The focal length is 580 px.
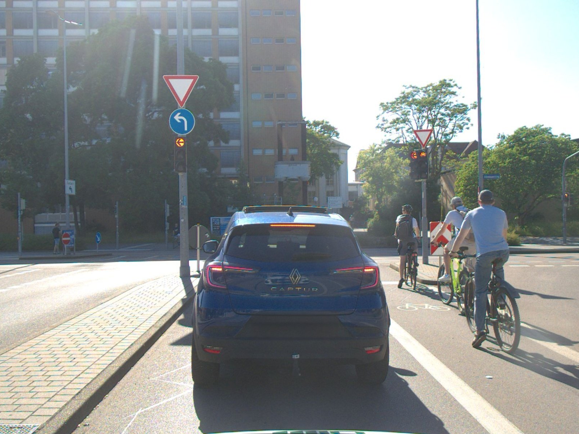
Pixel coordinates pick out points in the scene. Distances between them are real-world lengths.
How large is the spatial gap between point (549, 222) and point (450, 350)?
44.5 metres

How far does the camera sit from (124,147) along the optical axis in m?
50.8

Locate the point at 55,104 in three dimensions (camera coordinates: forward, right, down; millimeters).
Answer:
(49253, -19785, -9060)

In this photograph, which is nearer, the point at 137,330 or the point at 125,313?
the point at 137,330

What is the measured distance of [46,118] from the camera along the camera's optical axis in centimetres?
4893

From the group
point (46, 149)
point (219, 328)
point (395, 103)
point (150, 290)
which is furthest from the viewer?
point (395, 103)

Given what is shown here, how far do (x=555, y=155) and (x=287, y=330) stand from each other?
43018 mm

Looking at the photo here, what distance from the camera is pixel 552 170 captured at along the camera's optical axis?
41.5 m

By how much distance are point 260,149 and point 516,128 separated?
40247mm

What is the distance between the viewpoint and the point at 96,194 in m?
50.6

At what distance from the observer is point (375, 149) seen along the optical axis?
7935cm

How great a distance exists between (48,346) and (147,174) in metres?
47.3

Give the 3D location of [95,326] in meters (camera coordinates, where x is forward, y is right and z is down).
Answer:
(7.45, -2.47, 1.34)

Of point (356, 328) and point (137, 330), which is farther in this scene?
point (137, 330)

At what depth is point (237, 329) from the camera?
477 centimetres

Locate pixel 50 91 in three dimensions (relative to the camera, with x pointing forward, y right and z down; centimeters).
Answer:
(4902, -2007, -1003)

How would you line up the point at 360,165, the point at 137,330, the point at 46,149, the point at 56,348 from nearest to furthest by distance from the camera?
1. the point at 56,348
2. the point at 137,330
3. the point at 46,149
4. the point at 360,165

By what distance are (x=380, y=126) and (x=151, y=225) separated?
95.6ft

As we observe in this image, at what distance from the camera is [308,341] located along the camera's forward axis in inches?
187

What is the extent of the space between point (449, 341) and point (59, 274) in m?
13.3

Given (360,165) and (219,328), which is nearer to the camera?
(219,328)

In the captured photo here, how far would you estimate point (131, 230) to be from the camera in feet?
205

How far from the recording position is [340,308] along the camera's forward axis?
16.0 ft
